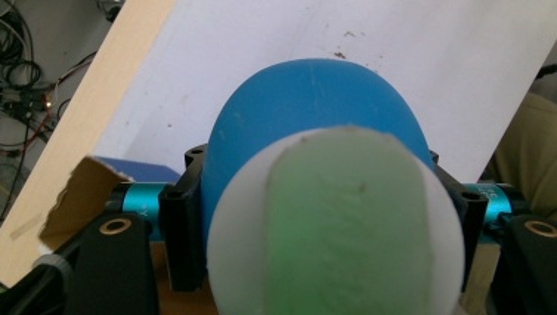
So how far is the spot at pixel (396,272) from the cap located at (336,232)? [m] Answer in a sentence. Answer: The Euclidean distance from the spot at pixel (396,272) to the cap located at (336,232) measures 0.014 m.
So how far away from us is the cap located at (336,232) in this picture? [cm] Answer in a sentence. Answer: The cap located at (336,232) lies at roughly 6.1 cm from the camera.
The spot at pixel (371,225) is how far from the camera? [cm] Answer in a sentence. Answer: The spot at pixel (371,225) is at a depth of 6.2 cm.
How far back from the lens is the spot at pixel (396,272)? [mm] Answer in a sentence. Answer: The spot at pixel (396,272) sits 61 mm from the camera.
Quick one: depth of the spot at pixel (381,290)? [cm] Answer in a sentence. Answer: The distance between the lens and the spot at pixel (381,290) is 6.1 cm.
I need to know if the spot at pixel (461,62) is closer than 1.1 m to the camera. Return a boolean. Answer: True
